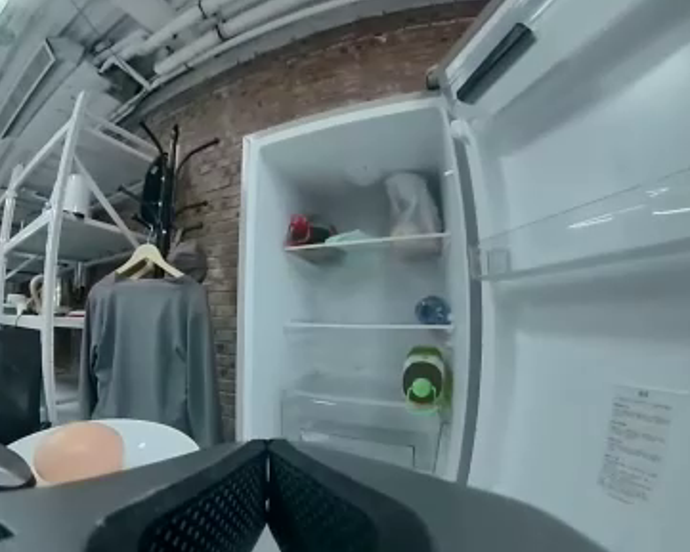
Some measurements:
From where this photo was taken, how far away is the spot at pixel [56, 136], in cm? Reply in plain English. -> 82.7 cm.
Where along the depth axis is the spot at pixel [39, 222], counting from the camera, in cm? Reply in plain English. -> About 75.3 cm from the camera.
Depth reading at the spot at pixel [406, 50], in cm? Reply in plain English. -> Around 115.6 cm.
Tell me the distance between the camera and the spot at pixel [119, 281]. (in cm) Reply in plain English. -> That's 74.0 cm.
Please tell me the depth of the spot at pixel [16, 258] as seen from the camera. (in cm) Reply in plain English. -> Approximately 105.1 cm.
i need the depth for the spot at pixel [387, 104]
(in cm) Reply in plain English. -> About 56.8 cm.
how far apart the spot at pixel [216, 230] and the spot at pixel [119, 281]
(in cm) Reply in plain English. -> Best guess: 61.2 cm.
Quick one: depth of the spot at pixel [216, 230], in cm? Reply in plain English. -> Its depth is about 129.5 cm.
